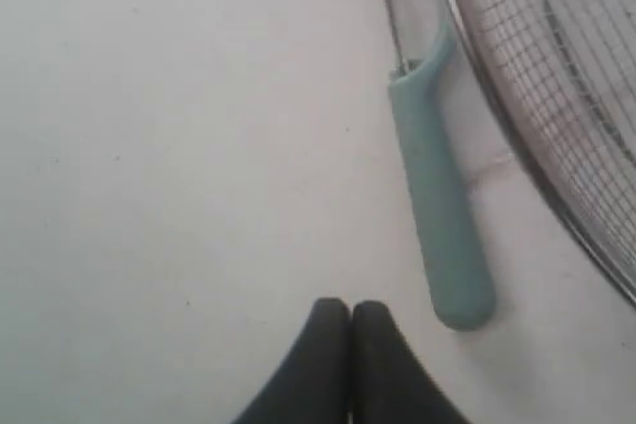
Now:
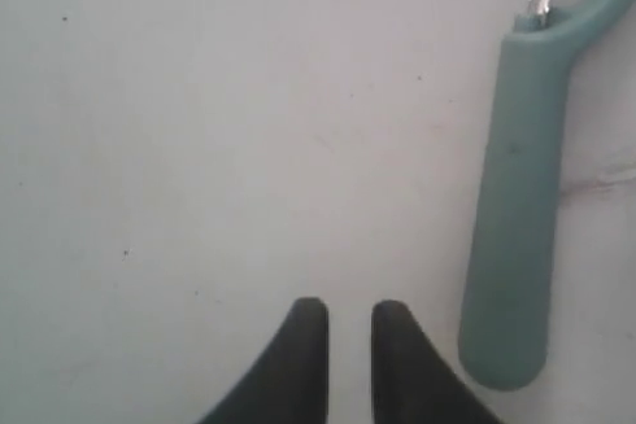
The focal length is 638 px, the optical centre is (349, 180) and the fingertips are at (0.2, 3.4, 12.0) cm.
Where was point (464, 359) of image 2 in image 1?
[440, 315]
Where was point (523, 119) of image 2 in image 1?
[412, 134]
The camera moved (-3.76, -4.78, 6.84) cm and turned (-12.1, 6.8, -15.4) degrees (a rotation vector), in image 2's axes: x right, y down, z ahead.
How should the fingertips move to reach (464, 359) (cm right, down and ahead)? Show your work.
Same point in image 1: (440, 315)
Lens distortion: small
Without the rotation = (440, 315) rotated by (12.1, -6.8, 15.4) degrees = (343, 188)
Shift in y = 188 - 359 = -171 px
Pixels from centre = 188 - 180 = 8 px
Depth = (focal length * move down - pixels from centre * move ahead) / shift = (638 * (-4.78) - 8 * 6.84) / (-171) = (-3049.64 - 54.72) / (-171) = -3104.36 / (-171) = 18.2 cm
Right of the camera = (x - centre x) * depth / focal length = (464 - 349) * 18.2 / 638 = 3.3 cm
Down from the camera = (y - centre y) * depth / focal length = (359 - 180) * 18.2 / 638 = 5.1 cm
From the fingertips = (right, down, depth) - fingertips = (3.3, 5.1, 18.2) - (0.2, 3.4, 12.0) = (3.1, 1.7, 6.2) cm
If I closed now, would that point be between the fingertips? no
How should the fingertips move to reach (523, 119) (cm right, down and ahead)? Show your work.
Same point in image 1: (412, 134)
Lens distortion: small
Without the rotation = (412, 134) rotated by (12.1, -6.8, 15.4) degrees = (366, 6)
Shift in x = 366 - 523 = -157 px
Pixels from centre = 366 - 349 = 17 px
Depth = (focal length * move right - pixels from centre * move ahead) / shift = (638 * (-3.76) - 17 * 6.84) / (-157) = (-2398.88 - 116.28) / (-157) = -2515.16 / (-157) = 16.0 cm
Right of the camera = (x - centre x) * depth / focal length = (523 - 349) * 16.0 / 638 = 4.4 cm
Down from the camera = (y - centre y) * depth / focal length = (119 - 180) * 16.0 / 638 = -1.5 cm
From the fingertips = (right, down, depth) - fingertips = (4.4, -1.5, 16.0) - (0.2, 3.4, 12.0) = (4.2, -4.9, 4.0) cm
If I closed now, would that point be between the fingertips? no
